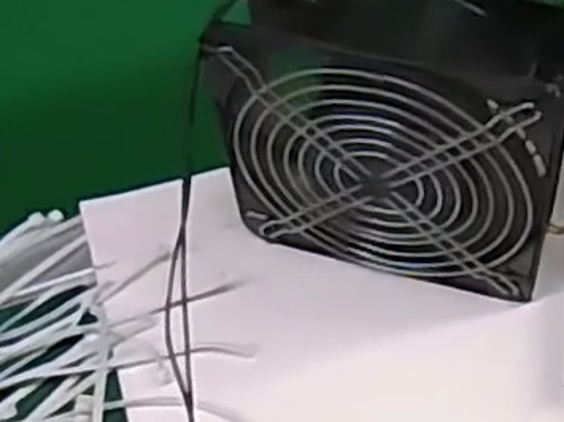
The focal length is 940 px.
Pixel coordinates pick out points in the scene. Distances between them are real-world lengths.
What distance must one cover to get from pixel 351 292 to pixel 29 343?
0.158m

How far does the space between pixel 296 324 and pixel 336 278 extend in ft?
0.109

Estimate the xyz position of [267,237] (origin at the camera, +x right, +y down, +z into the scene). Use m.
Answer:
(-0.007, 0.013, 0.486)

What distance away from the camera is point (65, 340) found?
46.6 centimetres

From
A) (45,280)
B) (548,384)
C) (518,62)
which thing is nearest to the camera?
(518,62)

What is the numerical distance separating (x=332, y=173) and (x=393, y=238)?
1.80 inches

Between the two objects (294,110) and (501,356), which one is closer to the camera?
(294,110)

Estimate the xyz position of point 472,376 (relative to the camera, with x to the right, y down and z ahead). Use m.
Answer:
(0.089, 0.077, 0.442)

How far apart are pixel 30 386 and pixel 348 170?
18.1 centimetres

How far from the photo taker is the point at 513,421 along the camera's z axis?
1.390 feet

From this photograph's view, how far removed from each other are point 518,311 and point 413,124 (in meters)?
0.127

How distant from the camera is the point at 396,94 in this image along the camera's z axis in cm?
37.6

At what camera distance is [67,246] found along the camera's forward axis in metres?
0.505

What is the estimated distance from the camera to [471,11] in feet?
1.227

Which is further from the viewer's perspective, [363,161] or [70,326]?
[70,326]

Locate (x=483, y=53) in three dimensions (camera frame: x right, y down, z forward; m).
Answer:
(0.082, -0.064, 0.378)

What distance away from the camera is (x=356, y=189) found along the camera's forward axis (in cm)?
42.5

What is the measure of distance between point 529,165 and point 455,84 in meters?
0.049

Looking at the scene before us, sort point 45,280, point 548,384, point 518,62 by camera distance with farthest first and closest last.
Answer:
1. point 45,280
2. point 548,384
3. point 518,62

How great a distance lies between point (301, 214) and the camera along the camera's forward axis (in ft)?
1.497

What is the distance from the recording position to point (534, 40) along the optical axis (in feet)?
1.222

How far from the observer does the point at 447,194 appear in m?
0.405

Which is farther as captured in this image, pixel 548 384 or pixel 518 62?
pixel 548 384
